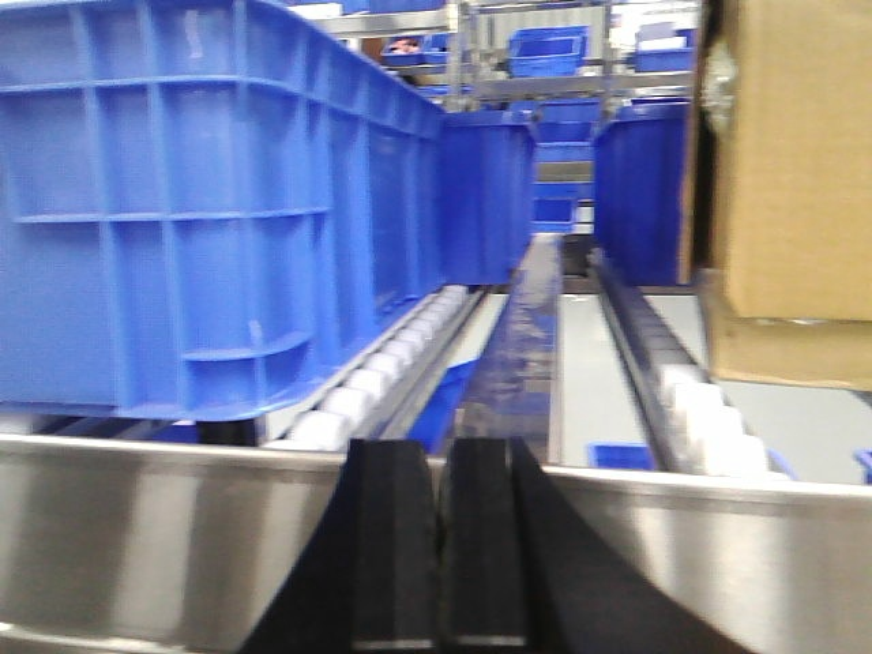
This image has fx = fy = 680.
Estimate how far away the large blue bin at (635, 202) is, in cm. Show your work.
Actual size ~ 17.4 cm
Endpoints: (631, 282), (642, 104)
Apparent size = sqrt((642 - 631)**2 + (282 - 104)**2) = 178 px
Depth = focal length * actual size / apparent size = 680 * 17.4 / 178 = 66.5 cm
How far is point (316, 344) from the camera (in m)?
0.33
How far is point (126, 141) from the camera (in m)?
0.27
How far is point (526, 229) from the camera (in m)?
0.85
